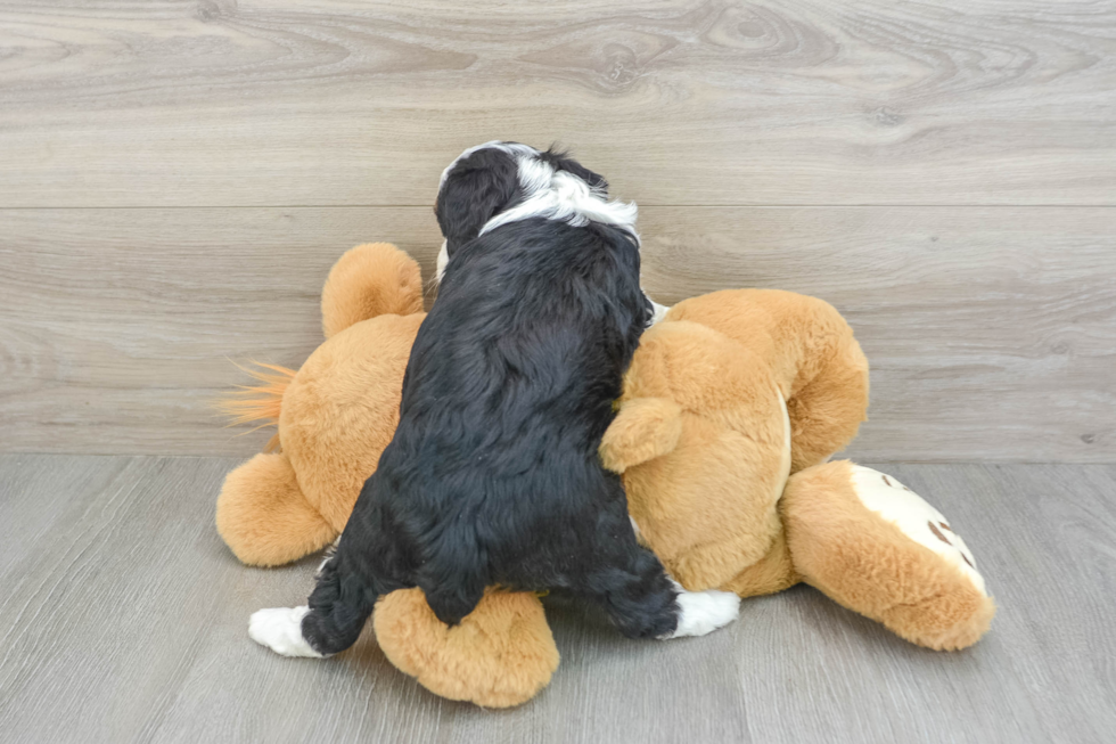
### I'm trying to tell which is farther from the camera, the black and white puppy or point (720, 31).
point (720, 31)

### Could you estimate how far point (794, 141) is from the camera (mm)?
761

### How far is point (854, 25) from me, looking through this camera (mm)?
731

